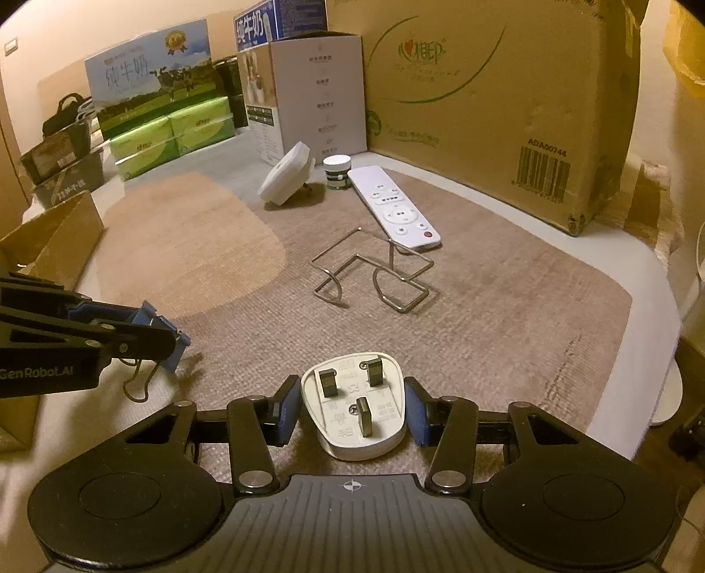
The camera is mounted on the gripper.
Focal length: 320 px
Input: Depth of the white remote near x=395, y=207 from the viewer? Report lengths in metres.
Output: 0.287
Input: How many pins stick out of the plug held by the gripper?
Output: Three
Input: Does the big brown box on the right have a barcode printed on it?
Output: Yes, it does
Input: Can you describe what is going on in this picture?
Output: A black gripper holds a white plug above a table with a brownish cloth, where a bent wire stand, a remote control, a small jar and several boxes can be seen.
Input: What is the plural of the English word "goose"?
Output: Geese
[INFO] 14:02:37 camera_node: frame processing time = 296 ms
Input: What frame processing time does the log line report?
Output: 296 ms
